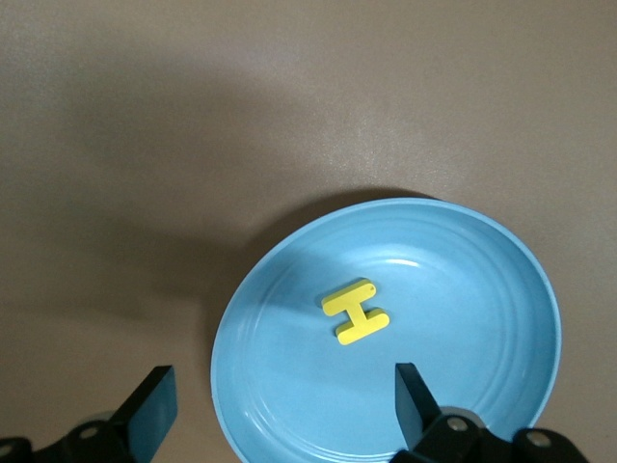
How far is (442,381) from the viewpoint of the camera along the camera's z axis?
0.765ft

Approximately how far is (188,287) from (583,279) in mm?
240

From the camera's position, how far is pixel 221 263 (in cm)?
20.5

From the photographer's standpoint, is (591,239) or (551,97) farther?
(591,239)

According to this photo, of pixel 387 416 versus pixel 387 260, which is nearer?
pixel 387 260

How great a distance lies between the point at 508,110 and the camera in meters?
0.20

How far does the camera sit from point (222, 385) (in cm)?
19.8

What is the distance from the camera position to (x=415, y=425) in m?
0.12

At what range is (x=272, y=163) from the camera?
19.5 cm

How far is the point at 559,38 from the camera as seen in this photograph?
19.5 cm

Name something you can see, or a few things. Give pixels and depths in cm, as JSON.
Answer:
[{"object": "blue plate", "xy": [463, 290], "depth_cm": 21.9}]

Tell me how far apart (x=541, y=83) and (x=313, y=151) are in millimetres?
129

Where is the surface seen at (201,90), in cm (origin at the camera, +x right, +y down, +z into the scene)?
(-5.3, -7.0, 18.3)

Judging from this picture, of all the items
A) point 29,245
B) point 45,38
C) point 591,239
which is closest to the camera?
point 45,38

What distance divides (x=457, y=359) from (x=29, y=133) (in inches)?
10.44

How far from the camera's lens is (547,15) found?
191 mm

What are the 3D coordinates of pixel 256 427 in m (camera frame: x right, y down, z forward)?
(-0.031, 0.114, 0.217)

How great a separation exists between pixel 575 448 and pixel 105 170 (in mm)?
212
